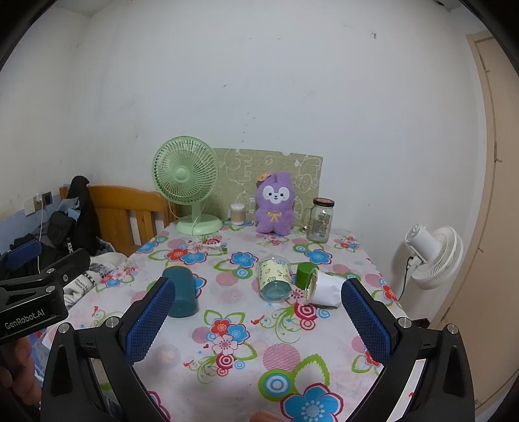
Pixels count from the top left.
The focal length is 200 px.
<question>Could you tell me the width of the purple plush toy?
A. 0.075 m
B. 0.129 m</question>
<answer>B</answer>
<question>What is the longest measurement of the purple plush toy?
A. 0.137 m
B. 0.086 m
C. 0.218 m
D. 0.054 m</question>
<answer>C</answer>
<question>Judging from the image, how far is the dark teal cup at pixel x=184, y=306 from the green fan at pixel x=184, y=163?
A. 0.409 m
B. 0.187 m
C. 0.890 m
D. 1.941 m</question>
<answer>A</answer>
